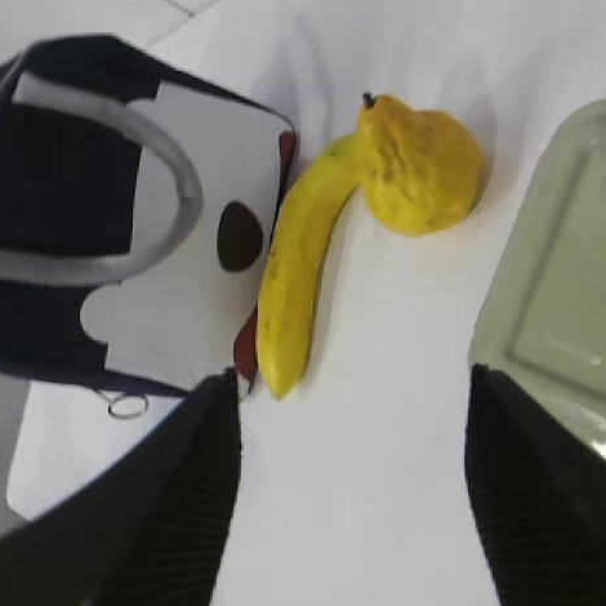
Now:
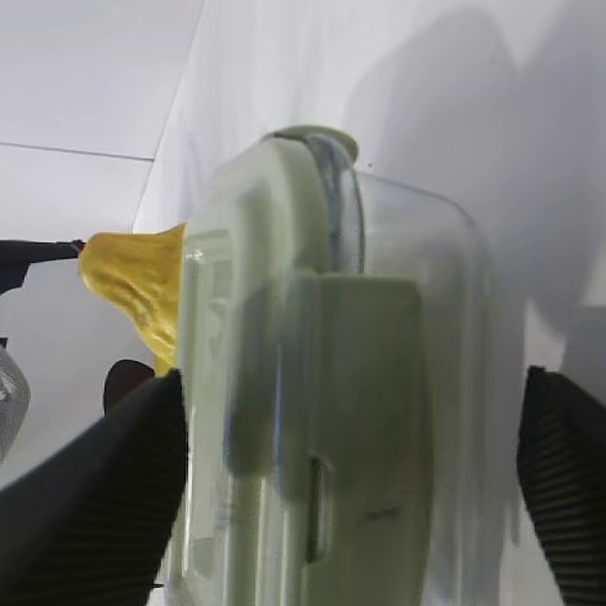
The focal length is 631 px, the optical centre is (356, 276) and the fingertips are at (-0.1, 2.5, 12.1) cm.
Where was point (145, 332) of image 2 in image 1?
[388, 185]
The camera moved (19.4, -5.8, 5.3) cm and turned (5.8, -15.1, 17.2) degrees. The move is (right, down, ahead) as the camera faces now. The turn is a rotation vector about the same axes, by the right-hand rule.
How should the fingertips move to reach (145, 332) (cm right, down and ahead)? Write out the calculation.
Match in image 1: (388, 185)
Lens distortion: small
Corrected for the turn = (388, 185) rotated by (-5.8, 15.1, -17.2) degrees = (537, 215)
Parallax in x = 537 - 145 = 392 px
Pixels from centre = 537 - 356 = 181 px
Depth = (focal length * move right - pixels from centre * move ahead) / parallax = (631 * 19.4 - 181 * 5.3) / 392 = (12241.4 - 959.3) / 392 = 11282.1 / 392 = 28.8 cm
Right of the camera = (x - centre x) * depth / focal length = (145 - 356) * 28.8 / 631 = -9.6 cm
Down from the camera = (y - centre y) * depth / focal length = (332 - 276) * 28.8 / 631 = 2.6 cm
Offset = (right, down, depth) - fingertips = (-9.6, 2.6, 28.8) - (-0.1, 2.5, 12.1) = (-9.5, 0.1, 16.7) cm
Would the fingertips close on that exact spot? no
